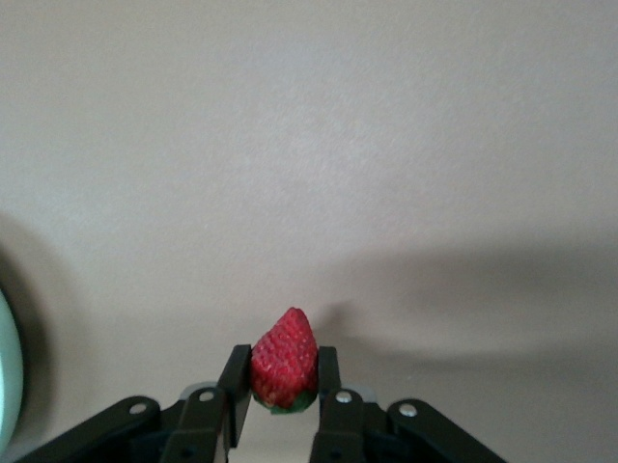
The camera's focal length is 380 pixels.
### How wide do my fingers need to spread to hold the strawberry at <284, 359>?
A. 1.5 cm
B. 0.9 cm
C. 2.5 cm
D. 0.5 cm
C

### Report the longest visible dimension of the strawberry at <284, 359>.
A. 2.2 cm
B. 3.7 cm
B

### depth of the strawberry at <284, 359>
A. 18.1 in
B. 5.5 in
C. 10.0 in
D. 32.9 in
B

